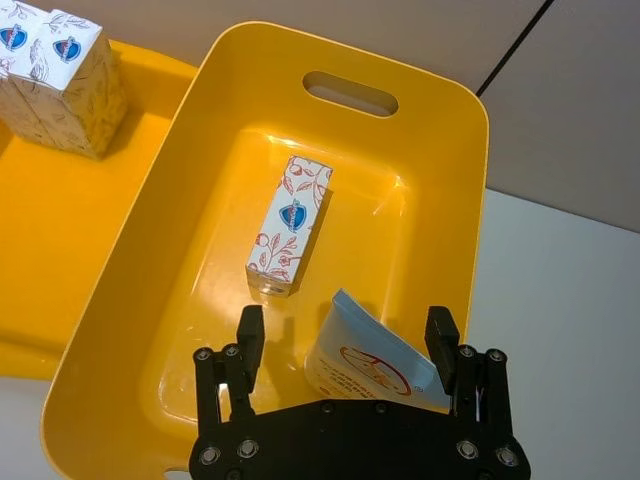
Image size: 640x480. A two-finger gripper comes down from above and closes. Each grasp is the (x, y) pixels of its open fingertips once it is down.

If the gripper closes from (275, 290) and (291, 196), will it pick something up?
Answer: No

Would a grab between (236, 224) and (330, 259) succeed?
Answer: Yes

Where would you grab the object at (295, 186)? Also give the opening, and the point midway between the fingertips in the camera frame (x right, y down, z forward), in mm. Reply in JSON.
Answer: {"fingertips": [[254, 216], [322, 240]], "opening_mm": 57, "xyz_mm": [-26, -9, 318]}

